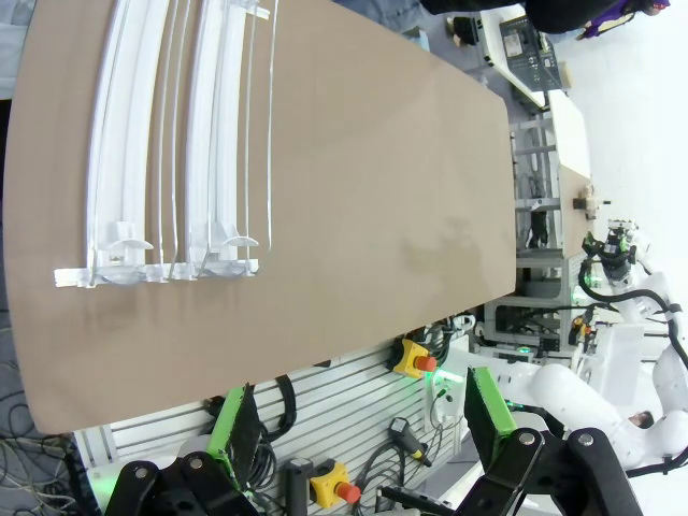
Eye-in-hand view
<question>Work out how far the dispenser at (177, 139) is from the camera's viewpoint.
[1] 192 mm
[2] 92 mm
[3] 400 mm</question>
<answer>3</answer>
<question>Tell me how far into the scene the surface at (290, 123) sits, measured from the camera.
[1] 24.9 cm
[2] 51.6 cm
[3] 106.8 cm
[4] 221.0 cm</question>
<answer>2</answer>
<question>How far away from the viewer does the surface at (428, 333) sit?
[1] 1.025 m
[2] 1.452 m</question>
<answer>1</answer>
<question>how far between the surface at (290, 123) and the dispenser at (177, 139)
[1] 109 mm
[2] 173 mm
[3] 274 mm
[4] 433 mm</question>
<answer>2</answer>
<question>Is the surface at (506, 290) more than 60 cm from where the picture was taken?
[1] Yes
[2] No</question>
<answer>1</answer>
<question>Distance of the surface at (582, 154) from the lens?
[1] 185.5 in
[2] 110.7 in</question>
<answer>2</answer>
